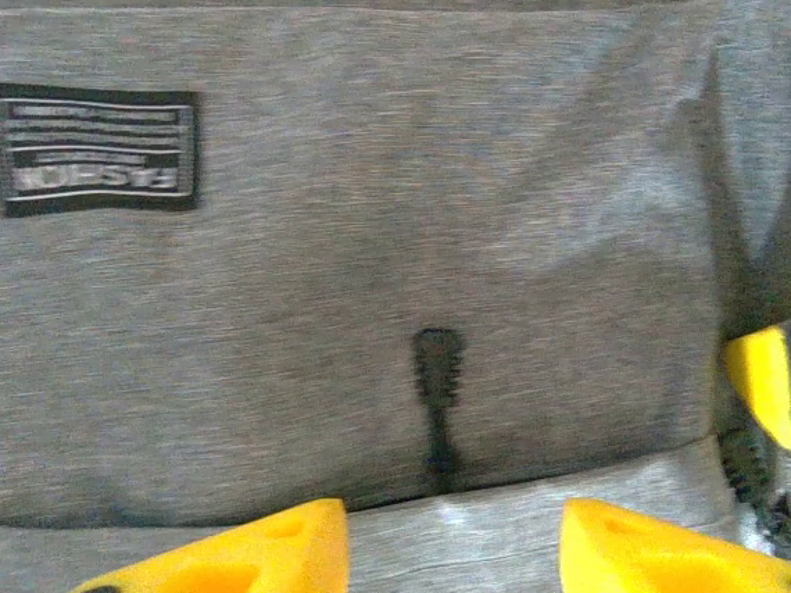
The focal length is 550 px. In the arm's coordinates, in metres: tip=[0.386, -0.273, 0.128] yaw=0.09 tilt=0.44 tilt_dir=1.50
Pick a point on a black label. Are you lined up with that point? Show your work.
Black label: pixel (81, 147)
Going straight down, the gripper lands at: (436, 438)
Error right in the image ≈ -0.096 m
Error up in the image ≈ 0.083 m
Image right, in the arm's axes = (cos(yaw), sin(yaw)) = (cos(0.09), sin(0.09)) = (0.996, 0.090)
Image up, in the arm's axes = (-sin(yaw), cos(yaw)) = (-0.090, 0.996)
Move = error right × image right + error up × image up = -0.096 × (0.996, 0.090) + 0.083 × (-0.090, 0.996) = (-0.103, 0.074) m
Target = tip + move = (0.386, -0.273) + (-0.103, 0.074) = (0.283, -0.199) m
Length of the move = √((-0.103)² + 0.074²) = 0.127 m
Lined up (within 0.02 m)? 0.127 ≥ 0.02, so no
